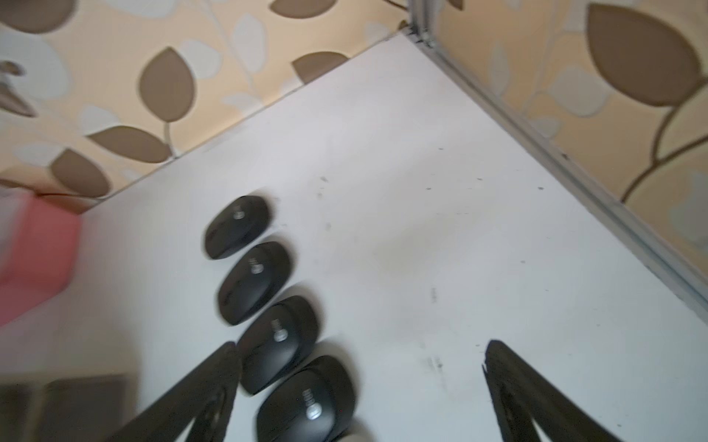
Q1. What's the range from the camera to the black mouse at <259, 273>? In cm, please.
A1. 26.9 cm.

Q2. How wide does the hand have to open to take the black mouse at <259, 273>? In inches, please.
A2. 2.2 in.

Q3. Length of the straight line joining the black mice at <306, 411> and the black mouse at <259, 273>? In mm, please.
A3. 130 mm.

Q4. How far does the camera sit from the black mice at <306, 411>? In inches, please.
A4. 8.0 in.

